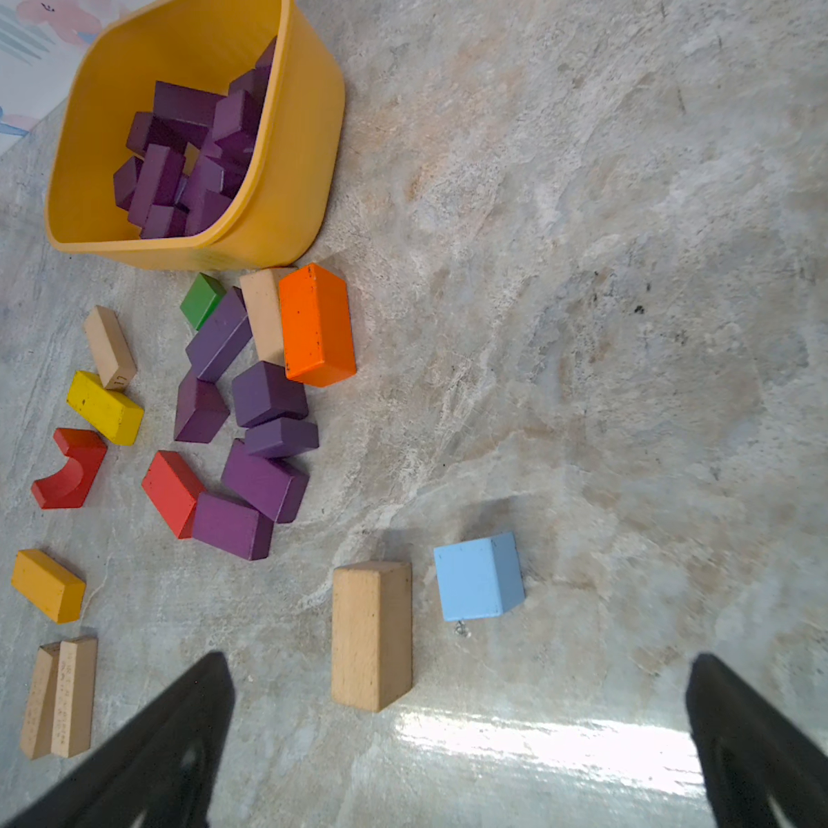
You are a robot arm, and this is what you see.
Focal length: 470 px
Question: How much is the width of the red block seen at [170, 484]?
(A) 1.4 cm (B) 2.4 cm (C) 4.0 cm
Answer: (C) 4.0 cm

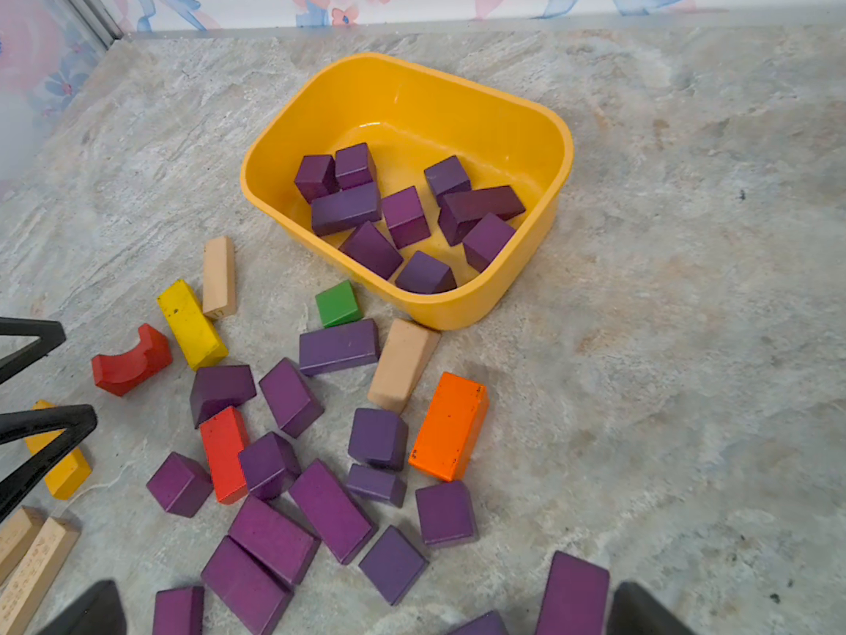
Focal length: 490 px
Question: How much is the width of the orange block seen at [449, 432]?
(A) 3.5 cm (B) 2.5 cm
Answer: (A) 3.5 cm

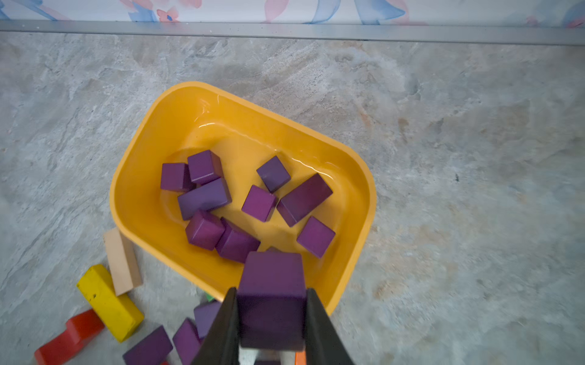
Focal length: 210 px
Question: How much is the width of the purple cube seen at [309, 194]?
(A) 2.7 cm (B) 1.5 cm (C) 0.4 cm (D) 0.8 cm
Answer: (A) 2.7 cm

